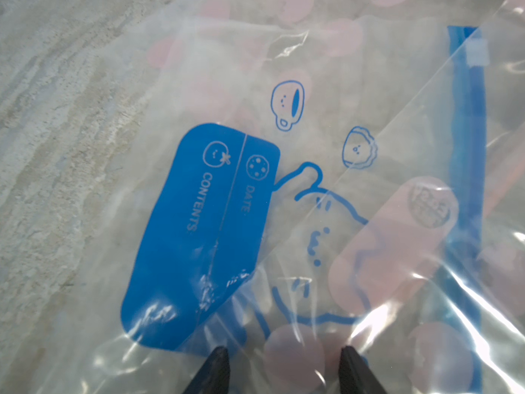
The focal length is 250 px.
Of the blue label near (199, 235) and the blue-zip bag near (280, 102), nearest the camera position is the blue label.
To fit around the blue label near (199, 235), the fingers should spread 2.1 inches.
The distance separating the blue-zip bag near (280, 102) and the blue label near (199, 235) is roughly 3.1 inches.
